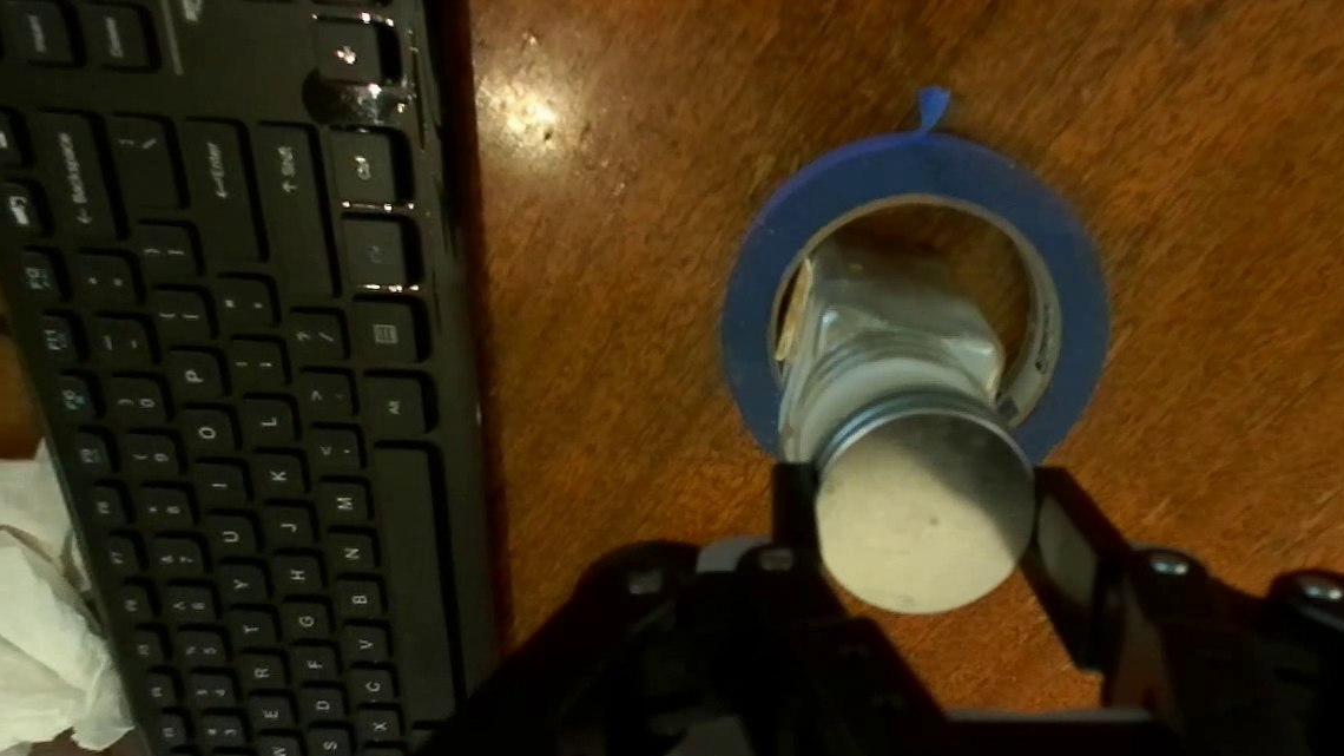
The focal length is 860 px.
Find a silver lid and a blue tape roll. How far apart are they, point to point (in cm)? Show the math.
Silver lid: pixel (927, 475), depth ≈ 16.2 cm
Blue tape roll: pixel (922, 166), depth ≈ 22.3 cm
Gap across the image ≈ 7.7 cm
Depth gap = 22.3 - 16.2 = 6.1 cm
Straight-line distance = √(gap across the image² + depth gap²) = √(7.7² + 6.1²) = 9.8 cm
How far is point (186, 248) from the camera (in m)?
0.24
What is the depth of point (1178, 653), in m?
0.10
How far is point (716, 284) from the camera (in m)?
0.26
